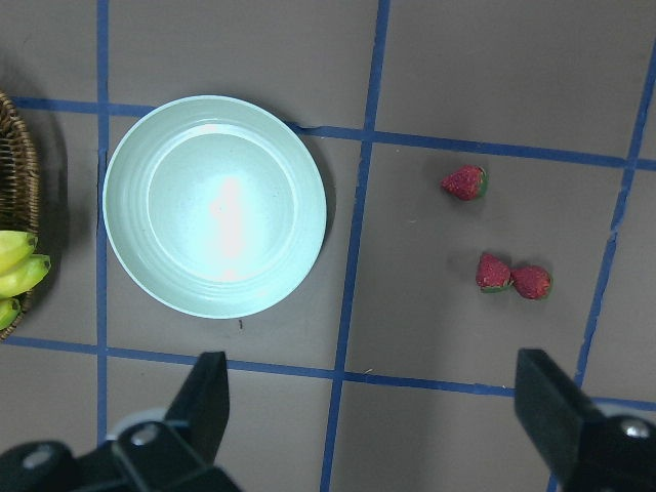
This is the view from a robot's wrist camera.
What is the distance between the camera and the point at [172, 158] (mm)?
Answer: Approximately 430 millimetres.
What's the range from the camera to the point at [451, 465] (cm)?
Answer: Its depth is about 50.3 centimetres.
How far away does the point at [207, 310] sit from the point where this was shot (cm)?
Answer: It's roughly 44.7 centimetres from the lens.
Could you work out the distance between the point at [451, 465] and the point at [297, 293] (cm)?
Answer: roughly 24.7 centimetres
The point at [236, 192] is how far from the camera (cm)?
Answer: The depth is 43.8 centimetres.
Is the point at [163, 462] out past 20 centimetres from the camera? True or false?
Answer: False
